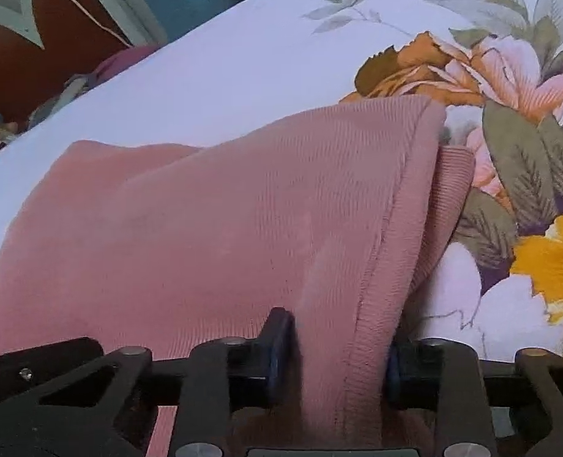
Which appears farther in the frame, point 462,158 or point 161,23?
point 161,23

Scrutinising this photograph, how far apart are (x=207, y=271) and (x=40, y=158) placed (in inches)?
15.61

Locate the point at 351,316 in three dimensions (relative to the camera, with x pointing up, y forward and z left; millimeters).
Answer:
(-23, 114, -18)

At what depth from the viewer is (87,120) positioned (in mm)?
434

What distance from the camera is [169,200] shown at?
0.18m

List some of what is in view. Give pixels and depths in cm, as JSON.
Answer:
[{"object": "pink ribbed garment", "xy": [212, 230], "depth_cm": 16.3}]

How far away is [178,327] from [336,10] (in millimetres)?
245

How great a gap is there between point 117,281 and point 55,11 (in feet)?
4.92

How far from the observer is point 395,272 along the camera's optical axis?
119 mm

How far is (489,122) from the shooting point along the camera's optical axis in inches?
7.02

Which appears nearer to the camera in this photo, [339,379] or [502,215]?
[339,379]

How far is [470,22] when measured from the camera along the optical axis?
0.721 feet

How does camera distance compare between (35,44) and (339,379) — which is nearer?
(339,379)

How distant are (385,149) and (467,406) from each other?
0.10 meters

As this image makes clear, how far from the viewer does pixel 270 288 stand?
0.466 ft

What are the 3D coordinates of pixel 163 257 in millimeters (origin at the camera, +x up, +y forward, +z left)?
(-11, 167, 44)

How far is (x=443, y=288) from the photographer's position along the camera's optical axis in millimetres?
147

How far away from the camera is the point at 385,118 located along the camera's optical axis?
6.14 inches
